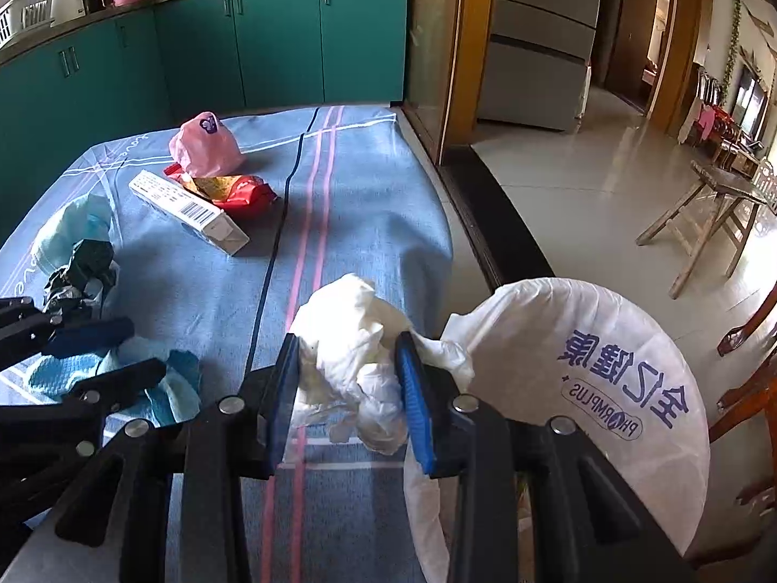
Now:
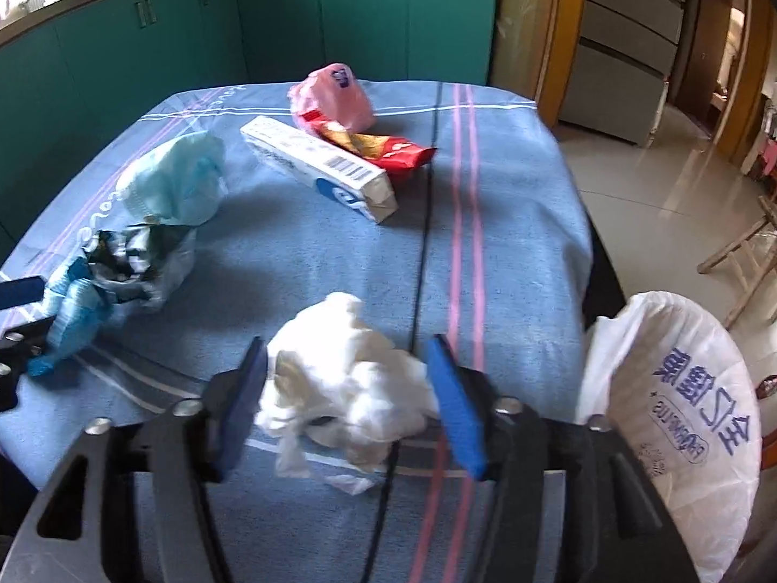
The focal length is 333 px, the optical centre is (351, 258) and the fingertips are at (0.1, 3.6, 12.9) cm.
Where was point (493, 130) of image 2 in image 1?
[350, 149]
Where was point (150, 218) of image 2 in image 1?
[56, 276]
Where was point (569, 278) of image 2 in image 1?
[406, 283]
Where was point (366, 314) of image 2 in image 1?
[215, 335]
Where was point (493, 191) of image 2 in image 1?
[343, 209]
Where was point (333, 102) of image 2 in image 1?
[202, 149]
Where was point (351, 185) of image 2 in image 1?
[197, 228]
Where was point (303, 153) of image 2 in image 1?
[167, 203]
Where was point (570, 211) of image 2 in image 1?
[427, 215]
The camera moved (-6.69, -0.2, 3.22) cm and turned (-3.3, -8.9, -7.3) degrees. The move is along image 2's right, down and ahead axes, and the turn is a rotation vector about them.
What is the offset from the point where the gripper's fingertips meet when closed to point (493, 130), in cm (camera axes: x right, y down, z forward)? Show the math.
In image 1: (350, 149)
Lens distortion: too large to triangulate
Depth by eye ≈ 26.3 cm
Right of the camera ≈ 12.8 cm
Down from the camera ≈ -11.5 cm
From the fingertips = (right, down, depth) - fingertips = (12.8, -11.5, 26.3) - (0.1, 3.6, 12.9) = (12.7, -15.1, 13.4) cm
Between the fingers? no
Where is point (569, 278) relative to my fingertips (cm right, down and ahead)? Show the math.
In image 1: (406, 283)
Lens distortion: too large to triangulate
Depth by eye ≈ 17.0 cm
Right of the camera ≈ 13.3 cm
Down from the camera ≈ 1.2 cm
From the fingertips = (right, down, depth) - fingertips = (13.3, 1.2, 17.0) - (0.1, 3.6, 12.9) = (13.2, -2.4, 4.1) cm
Between the fingers? no
